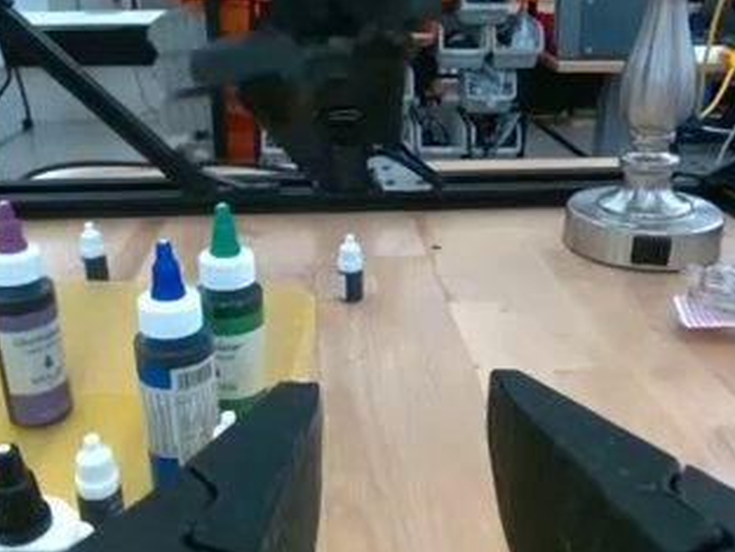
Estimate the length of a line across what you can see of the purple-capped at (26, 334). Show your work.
True size ≈ 12.0 cm
Endpoints: (4, 200), (42, 427)
Size in the image = sqrt((42 - 4)^2 + (427 - 200)^2) = 230 px
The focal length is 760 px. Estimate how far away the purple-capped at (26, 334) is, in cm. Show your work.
Depth = focal length * true size / size in the image = 760 * 12.0 / 230 = 39.7 cm
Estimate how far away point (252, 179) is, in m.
0.785
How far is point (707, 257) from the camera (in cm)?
59.1
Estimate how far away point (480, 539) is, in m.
0.325
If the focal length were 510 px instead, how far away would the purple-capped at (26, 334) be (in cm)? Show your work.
Depth = focal length * true size / size in the image = 510 * 12.0 / 230 = 26.6 cm
